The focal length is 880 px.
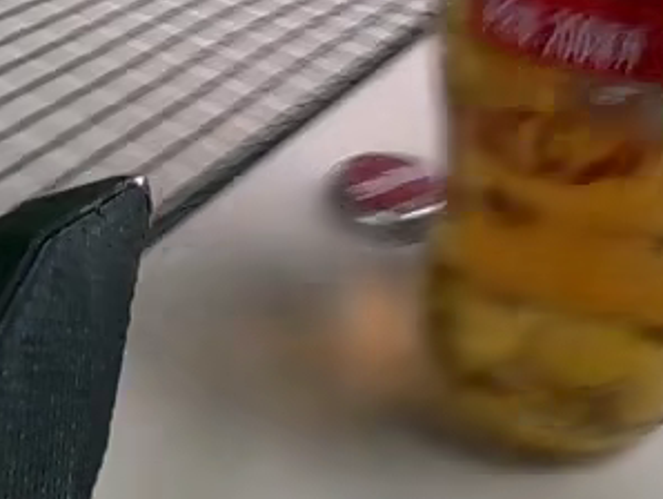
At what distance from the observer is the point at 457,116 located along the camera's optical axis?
13.2 cm

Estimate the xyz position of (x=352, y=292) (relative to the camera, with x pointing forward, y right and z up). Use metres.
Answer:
(0.184, 0.005, -0.009)

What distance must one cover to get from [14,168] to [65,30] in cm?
6.7

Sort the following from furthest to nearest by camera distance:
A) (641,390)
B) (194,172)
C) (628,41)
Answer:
(194,172) > (641,390) > (628,41)

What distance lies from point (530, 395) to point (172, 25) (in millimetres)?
166

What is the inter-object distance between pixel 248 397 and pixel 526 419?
1.95 inches

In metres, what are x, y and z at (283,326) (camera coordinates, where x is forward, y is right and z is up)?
(0.177, -0.009, -0.015)

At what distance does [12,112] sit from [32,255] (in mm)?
162

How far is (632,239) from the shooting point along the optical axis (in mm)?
127

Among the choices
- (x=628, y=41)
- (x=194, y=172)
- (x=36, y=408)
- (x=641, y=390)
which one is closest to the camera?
(x=36, y=408)

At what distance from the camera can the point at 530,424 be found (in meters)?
0.152

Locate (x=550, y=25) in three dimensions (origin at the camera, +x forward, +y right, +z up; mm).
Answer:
(114, 29, 30)

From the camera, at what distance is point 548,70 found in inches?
4.55

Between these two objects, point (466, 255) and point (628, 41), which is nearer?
point (628, 41)

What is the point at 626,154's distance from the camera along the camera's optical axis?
4.68 inches

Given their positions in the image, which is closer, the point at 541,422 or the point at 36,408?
the point at 36,408

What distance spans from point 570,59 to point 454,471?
0.248ft

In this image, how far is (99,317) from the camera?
86 millimetres

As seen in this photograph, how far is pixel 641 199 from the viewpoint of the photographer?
4.83 inches

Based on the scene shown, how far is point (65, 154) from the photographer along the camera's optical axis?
211 mm

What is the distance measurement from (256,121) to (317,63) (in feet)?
0.116

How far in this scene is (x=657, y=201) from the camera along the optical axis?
12.3 cm
